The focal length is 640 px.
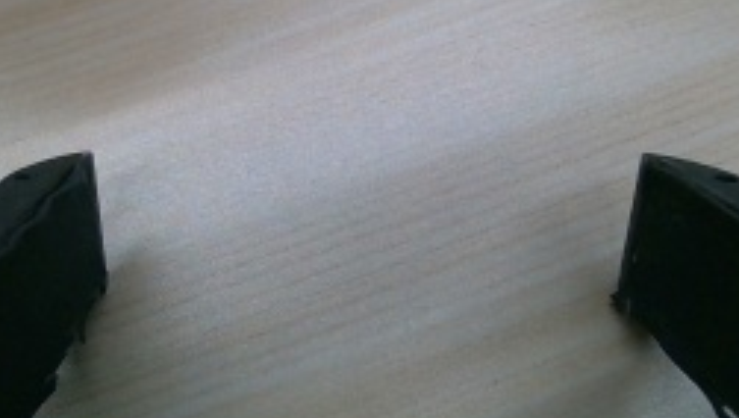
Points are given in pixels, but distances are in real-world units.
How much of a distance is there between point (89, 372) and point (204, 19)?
0.227 ft

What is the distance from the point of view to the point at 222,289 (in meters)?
0.10

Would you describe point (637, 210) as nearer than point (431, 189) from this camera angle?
Yes

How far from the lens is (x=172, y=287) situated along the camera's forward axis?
0.10 meters

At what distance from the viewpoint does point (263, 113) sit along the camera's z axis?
11.6cm

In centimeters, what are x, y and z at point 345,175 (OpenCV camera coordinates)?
(-0.4, -0.6, 11.3)

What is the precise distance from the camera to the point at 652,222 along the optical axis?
0.09 m

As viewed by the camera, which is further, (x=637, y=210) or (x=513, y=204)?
(x=513, y=204)

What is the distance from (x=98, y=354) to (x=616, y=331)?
3.22 inches

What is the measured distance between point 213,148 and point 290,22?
0.03 m

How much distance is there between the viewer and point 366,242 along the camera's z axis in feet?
0.36

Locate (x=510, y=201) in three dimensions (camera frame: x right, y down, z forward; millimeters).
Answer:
(24, -2, 114)

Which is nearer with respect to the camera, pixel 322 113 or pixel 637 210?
pixel 637 210

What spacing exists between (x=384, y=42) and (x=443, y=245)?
0.139 feet

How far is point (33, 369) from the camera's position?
0.233 feet

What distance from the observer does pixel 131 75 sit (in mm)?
117

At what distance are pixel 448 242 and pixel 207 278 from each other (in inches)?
1.59

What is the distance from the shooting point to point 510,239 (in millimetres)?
111

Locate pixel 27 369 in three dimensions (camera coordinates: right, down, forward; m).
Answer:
(-0.039, 0.018, 0.070)

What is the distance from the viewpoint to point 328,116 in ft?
0.38
